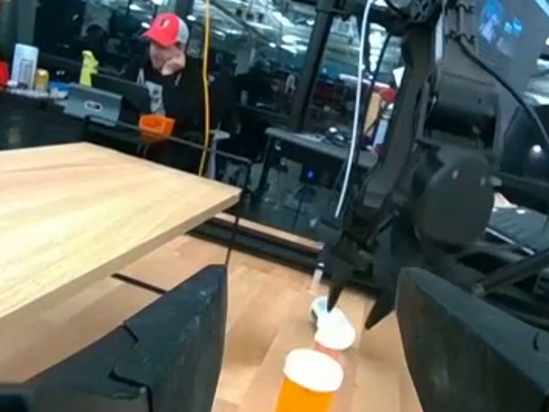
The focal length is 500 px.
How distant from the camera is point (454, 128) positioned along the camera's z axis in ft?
1.552

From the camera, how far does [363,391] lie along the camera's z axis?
0.497m

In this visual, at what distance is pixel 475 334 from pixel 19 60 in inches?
100.63

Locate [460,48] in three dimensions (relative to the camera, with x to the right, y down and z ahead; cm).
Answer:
(19.9, -16.8, 53.4)

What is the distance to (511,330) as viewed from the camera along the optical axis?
0.072m

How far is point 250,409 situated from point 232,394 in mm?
23

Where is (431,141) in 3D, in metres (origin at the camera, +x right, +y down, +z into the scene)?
(0.145, -0.060, 0.465)

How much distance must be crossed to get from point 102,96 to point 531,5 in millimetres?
1689

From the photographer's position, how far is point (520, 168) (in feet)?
10.029

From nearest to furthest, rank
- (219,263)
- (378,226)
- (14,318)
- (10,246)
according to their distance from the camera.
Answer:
(14,318), (10,246), (378,226), (219,263)

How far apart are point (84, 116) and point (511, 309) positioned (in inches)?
75.78

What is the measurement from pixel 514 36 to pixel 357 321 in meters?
0.862

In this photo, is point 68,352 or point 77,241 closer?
point 77,241

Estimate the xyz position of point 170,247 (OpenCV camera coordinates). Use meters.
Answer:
(-0.153, 0.061, 0.733)

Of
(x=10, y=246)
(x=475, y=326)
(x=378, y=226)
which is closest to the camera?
(x=475, y=326)

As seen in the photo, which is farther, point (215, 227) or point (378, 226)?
point (215, 227)

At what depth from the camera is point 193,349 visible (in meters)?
0.078

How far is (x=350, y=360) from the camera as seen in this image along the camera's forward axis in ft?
1.805

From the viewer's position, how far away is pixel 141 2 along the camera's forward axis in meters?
3.117

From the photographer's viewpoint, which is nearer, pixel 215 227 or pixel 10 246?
pixel 10 246

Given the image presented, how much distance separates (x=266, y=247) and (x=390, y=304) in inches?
11.91

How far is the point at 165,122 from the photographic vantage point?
2.312 meters

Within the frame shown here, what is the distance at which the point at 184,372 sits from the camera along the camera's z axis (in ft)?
0.244
